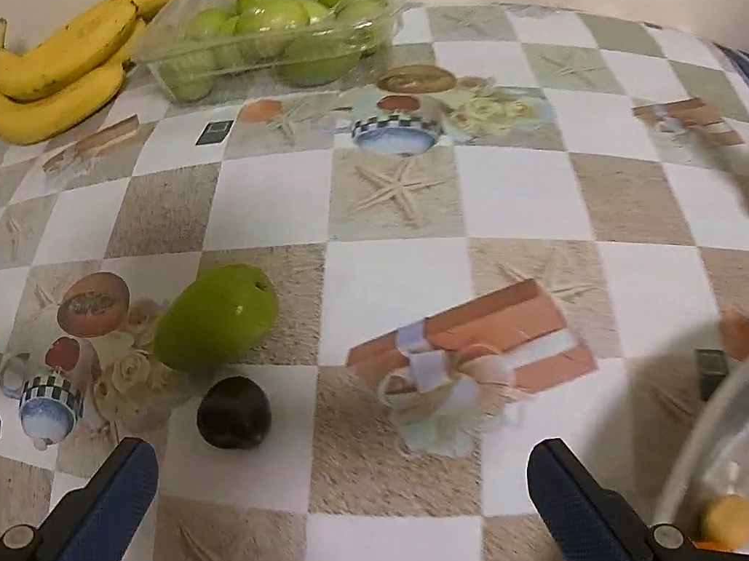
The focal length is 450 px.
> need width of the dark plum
2.9 cm
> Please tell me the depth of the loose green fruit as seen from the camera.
16.8 cm
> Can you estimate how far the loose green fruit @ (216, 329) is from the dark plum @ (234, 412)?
3.3 cm
